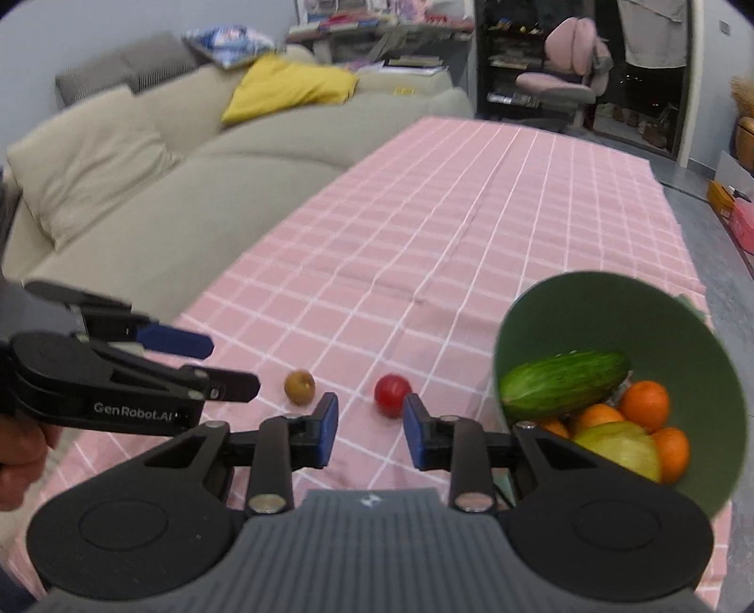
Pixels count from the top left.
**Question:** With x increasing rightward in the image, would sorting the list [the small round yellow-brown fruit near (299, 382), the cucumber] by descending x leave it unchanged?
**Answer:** No.

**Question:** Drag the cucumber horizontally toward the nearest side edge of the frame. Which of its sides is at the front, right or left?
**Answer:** Right.

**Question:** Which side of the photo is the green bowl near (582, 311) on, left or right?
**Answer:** Right.

